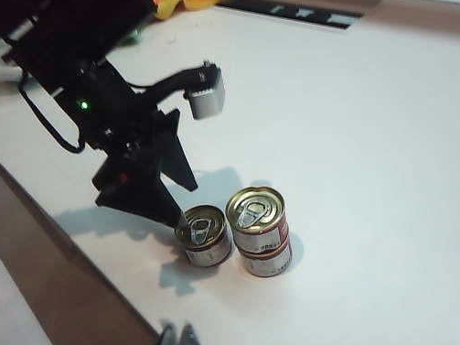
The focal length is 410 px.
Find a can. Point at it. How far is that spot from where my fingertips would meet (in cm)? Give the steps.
Where the fingertips would meet: pixel (181, 331), depth ≈ 9.6 cm
Can: pixel (206, 240), depth ≈ 40.5 cm
Forward = object depth - fingertip depth = 40.5 - 9.6 = 30.9 cm
Right of the fingertips ≈ -0.5 cm
Down from the fingertips ≈ 3.1 cm
Distance = √(forward² + right² + down²) = √(30.9² + (-0.5)² + 3.1²) = 31.1 cm
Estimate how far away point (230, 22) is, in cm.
85.9
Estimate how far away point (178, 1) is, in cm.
95.2
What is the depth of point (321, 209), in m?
0.45
